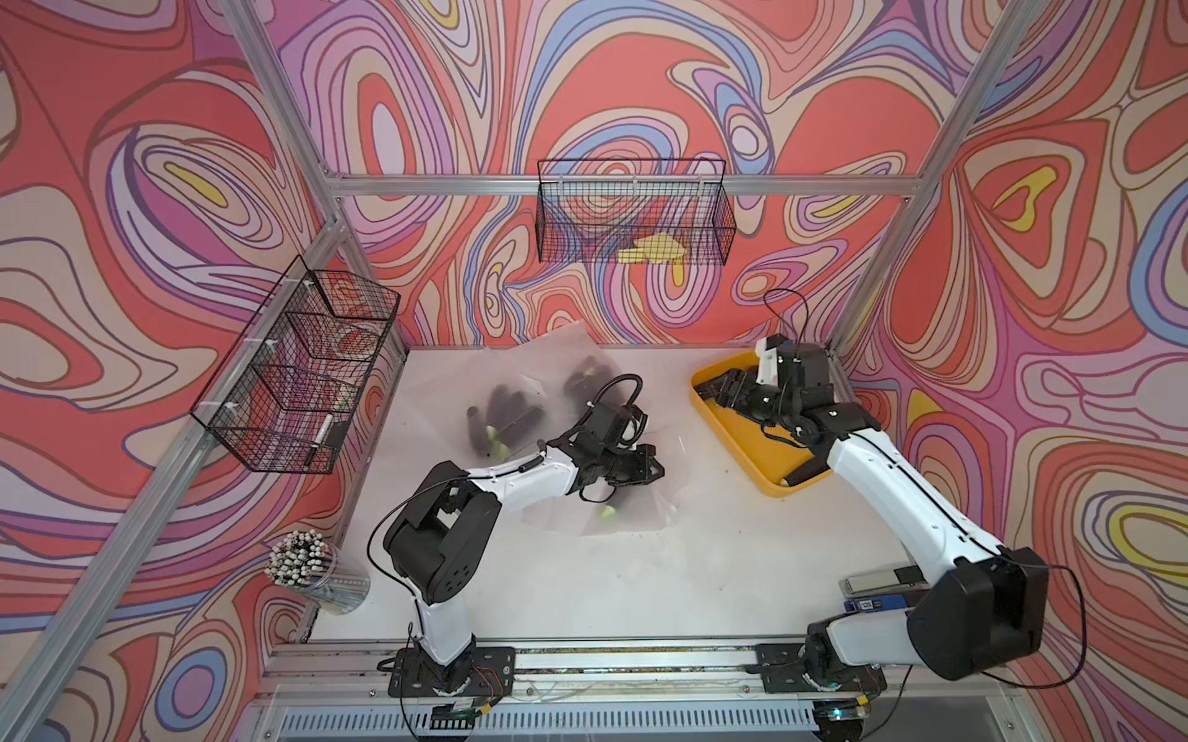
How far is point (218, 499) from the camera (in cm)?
67.0
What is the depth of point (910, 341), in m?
0.974
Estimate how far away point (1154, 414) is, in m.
0.548
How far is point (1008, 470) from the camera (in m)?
0.733
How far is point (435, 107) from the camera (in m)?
0.824
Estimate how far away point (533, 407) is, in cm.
105.7
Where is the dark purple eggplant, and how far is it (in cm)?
(476, 434), 101.9 cm
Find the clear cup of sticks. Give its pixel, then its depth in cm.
(306, 562), 69.3 cm
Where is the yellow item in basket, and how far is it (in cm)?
(655, 248), 92.7 cm
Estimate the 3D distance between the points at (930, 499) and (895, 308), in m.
0.717
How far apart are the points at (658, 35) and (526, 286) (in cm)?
56.8
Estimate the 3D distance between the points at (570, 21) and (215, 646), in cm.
110.2
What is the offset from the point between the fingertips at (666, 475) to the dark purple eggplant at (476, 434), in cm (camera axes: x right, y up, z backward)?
-40.4, 6.3, -14.7
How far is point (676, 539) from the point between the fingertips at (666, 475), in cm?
13.5
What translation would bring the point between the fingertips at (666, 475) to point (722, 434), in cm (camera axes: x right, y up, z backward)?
13.5, 6.9, -9.6
